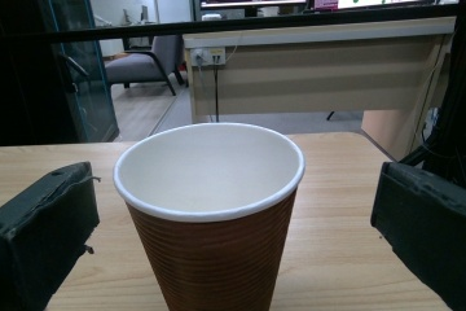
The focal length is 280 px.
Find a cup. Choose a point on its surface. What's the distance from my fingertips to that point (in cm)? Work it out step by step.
Where the fingertips would meet: at (232, 171), depth ≈ 11.2 cm
Cup: at (207, 178), depth ≈ 17.8 cm
Ahead = object depth - fingertip depth = 17.8 - 11.2 = 6.6 cm
Right of the fingertips ≈ -1.0 cm
Down from the fingertips ≈ 0.8 cm
Distance = √(ahead² + right² + down²) = √(6.6² + (-1.0)² + 0.8²) = 6.7 cm
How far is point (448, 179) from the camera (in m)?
1.110
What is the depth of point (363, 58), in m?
1.338
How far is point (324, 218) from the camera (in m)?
0.252
